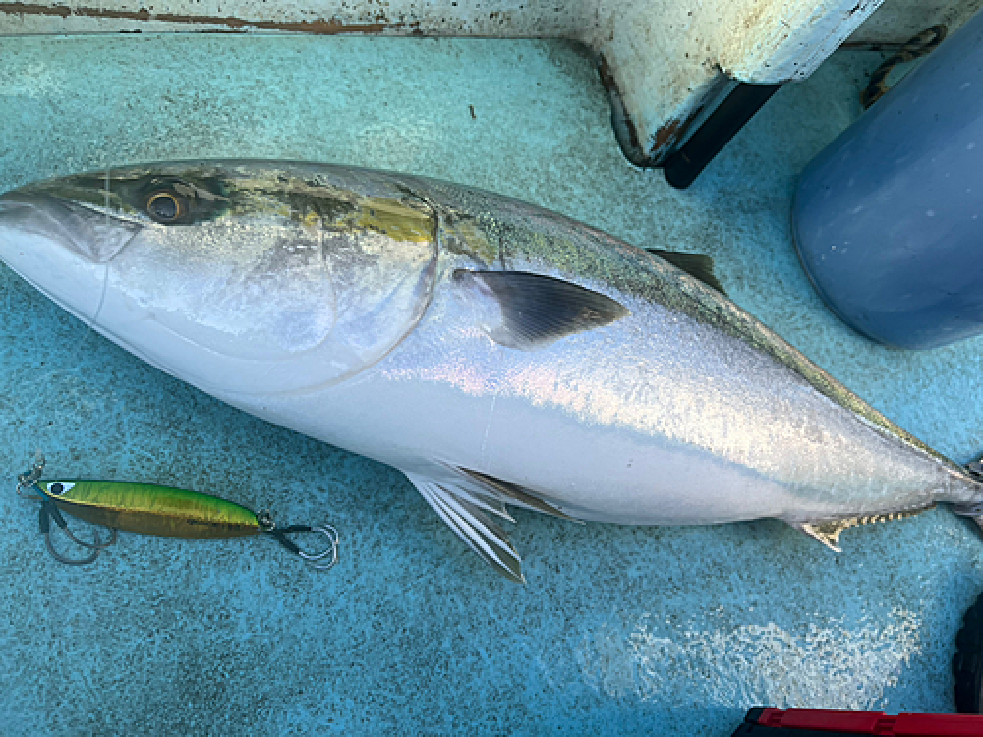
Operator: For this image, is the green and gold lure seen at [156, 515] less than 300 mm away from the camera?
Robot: No.
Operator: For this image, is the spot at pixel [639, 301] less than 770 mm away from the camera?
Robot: Yes.
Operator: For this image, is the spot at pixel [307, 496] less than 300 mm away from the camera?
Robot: No.
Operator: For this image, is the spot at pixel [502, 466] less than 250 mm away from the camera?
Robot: No.
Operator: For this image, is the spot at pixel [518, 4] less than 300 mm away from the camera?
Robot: No.
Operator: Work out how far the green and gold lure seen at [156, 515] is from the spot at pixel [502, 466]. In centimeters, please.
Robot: 20.1 cm.
